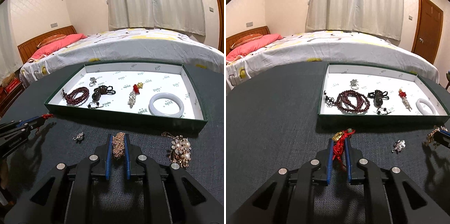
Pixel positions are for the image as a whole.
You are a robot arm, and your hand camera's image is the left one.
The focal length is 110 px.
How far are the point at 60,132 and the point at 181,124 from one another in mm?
215

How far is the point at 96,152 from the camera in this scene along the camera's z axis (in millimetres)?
91

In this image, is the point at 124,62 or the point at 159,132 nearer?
the point at 159,132

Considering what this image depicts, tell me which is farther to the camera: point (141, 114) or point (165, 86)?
point (165, 86)

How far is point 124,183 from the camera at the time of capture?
11.2 centimetres

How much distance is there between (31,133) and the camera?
0.21 metres

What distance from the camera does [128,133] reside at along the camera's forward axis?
165 mm

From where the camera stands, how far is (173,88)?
216 mm

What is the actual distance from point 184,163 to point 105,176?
0.11 m

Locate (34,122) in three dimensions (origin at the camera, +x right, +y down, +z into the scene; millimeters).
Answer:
(-145, 20, 159)

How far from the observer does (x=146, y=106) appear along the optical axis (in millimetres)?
195

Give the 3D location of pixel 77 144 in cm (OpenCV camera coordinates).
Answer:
(-6.0, 5.5, 16.9)

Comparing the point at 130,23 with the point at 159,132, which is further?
the point at 130,23

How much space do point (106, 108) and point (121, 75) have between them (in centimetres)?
14.0

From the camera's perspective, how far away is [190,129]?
0.13m

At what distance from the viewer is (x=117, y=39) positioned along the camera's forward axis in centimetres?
49.4

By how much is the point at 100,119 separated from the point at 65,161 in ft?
0.31
